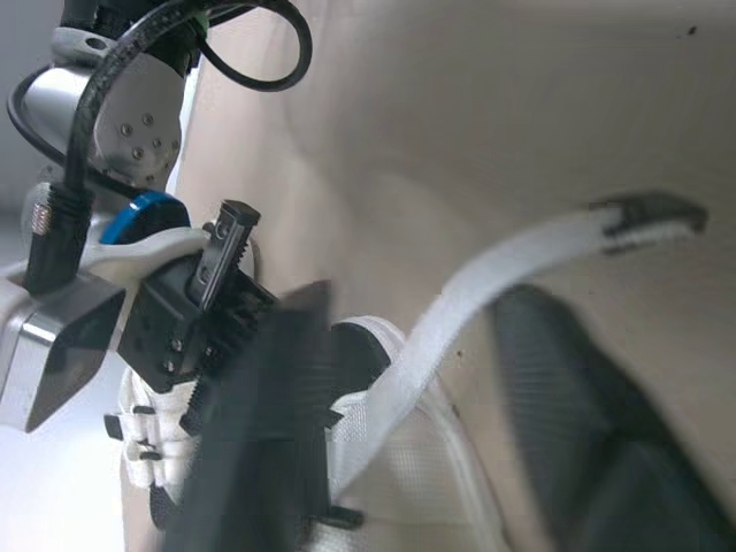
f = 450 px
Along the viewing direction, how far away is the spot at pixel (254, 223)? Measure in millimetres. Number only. 181
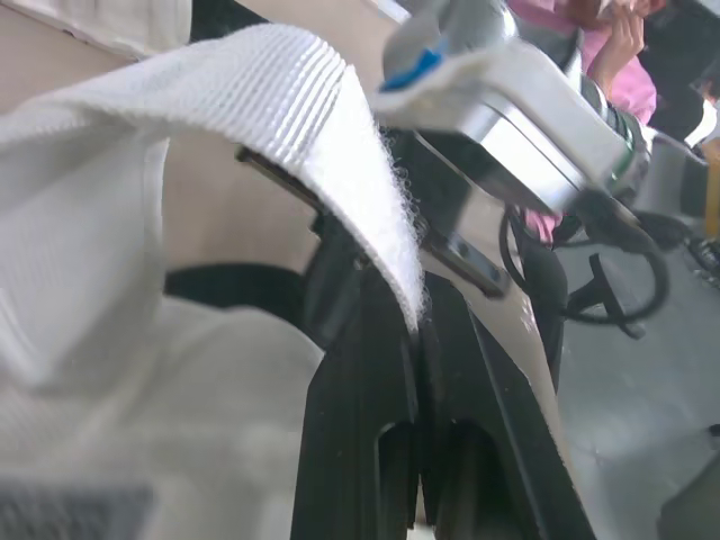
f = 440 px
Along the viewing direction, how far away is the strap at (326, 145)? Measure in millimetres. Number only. 64
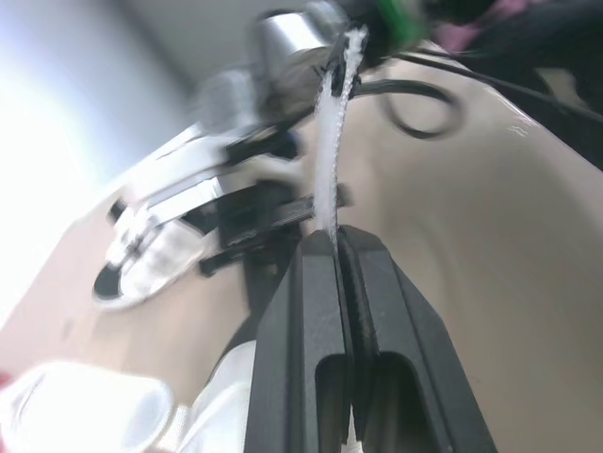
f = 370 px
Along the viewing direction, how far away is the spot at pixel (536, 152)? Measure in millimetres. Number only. 240
